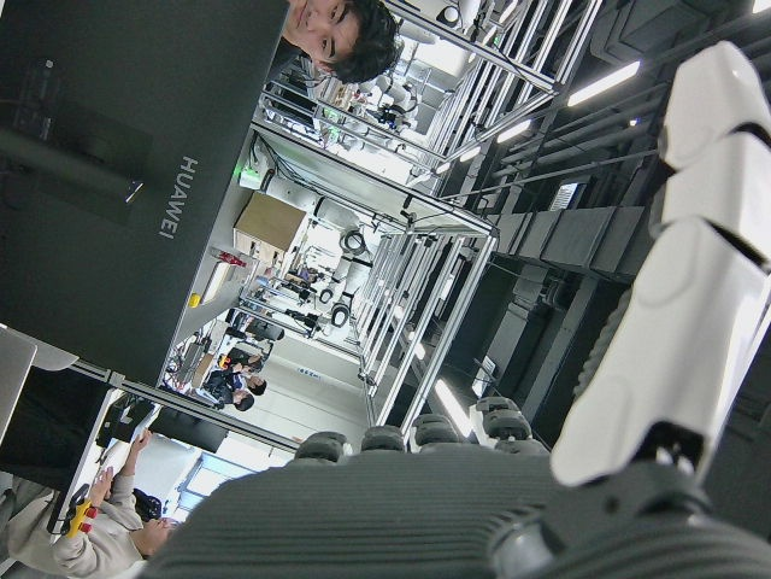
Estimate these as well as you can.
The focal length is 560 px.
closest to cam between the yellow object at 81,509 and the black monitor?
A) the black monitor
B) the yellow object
A)

